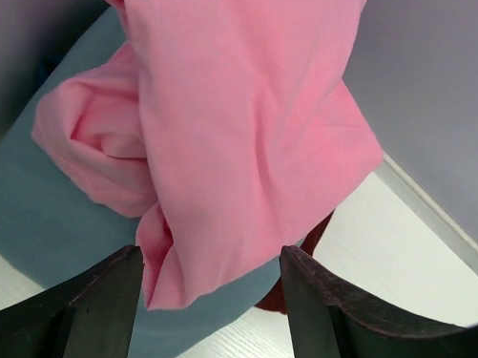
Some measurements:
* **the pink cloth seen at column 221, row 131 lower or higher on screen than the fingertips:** higher
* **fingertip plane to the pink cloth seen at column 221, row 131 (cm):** 6.9
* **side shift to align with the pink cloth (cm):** right 0.4
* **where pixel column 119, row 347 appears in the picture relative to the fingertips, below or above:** below
